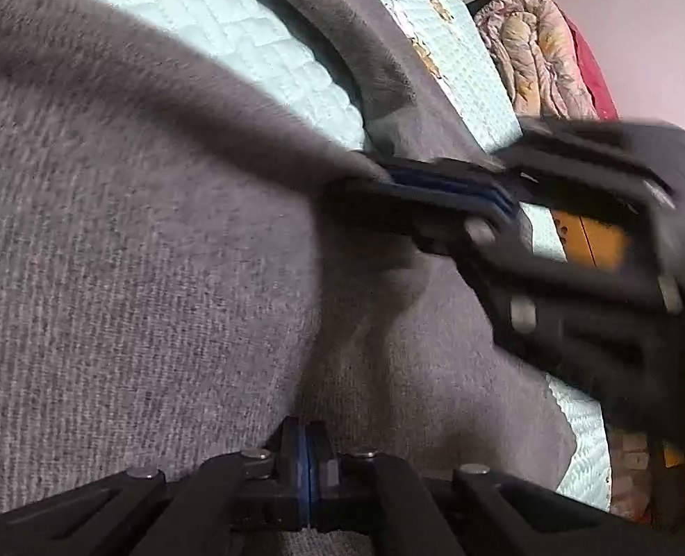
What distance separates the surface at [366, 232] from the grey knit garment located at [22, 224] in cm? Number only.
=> 13.7
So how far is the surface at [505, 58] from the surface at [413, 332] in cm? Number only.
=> 163.8
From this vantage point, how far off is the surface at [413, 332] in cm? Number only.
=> 22.1
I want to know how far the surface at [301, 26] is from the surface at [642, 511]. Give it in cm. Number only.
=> 172.0
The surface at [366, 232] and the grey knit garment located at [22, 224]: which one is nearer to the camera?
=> grey knit garment located at [22, 224]
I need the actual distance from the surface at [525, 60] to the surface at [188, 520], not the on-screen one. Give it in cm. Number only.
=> 177.8
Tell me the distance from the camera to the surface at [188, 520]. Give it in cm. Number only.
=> 7.2
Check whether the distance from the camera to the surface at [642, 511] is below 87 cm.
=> no
